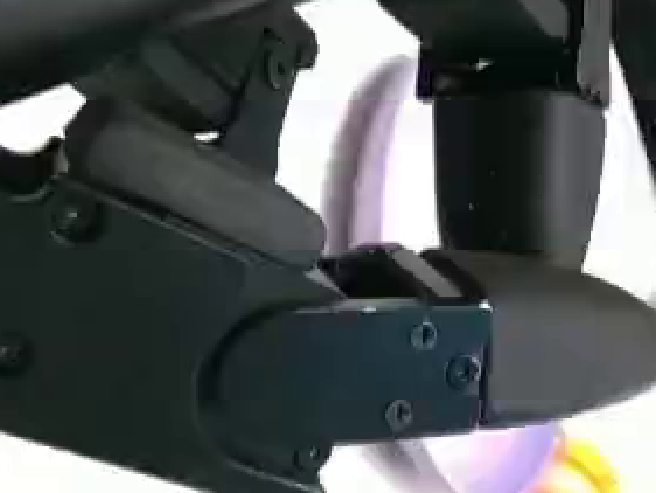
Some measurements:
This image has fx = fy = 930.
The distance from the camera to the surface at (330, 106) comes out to 13.4 in.
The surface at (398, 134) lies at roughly 14.6 in from the camera.
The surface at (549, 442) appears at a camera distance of 17.6 in.
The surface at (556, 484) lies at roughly 18.3 in from the camera.
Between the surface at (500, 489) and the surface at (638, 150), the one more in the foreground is the surface at (500, 489).
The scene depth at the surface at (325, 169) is 13.2 in.
